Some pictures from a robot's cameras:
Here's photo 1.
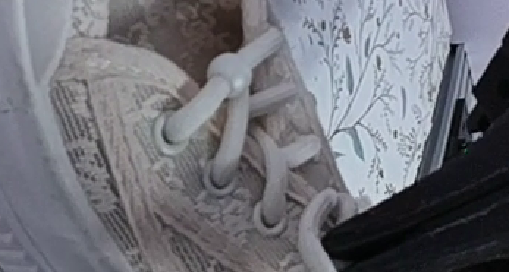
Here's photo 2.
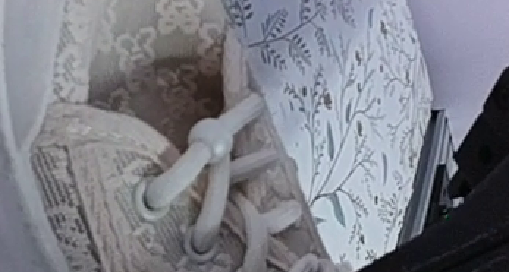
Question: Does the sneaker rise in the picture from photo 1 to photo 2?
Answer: No.

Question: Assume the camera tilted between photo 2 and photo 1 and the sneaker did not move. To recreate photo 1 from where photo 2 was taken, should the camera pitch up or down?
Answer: Down.

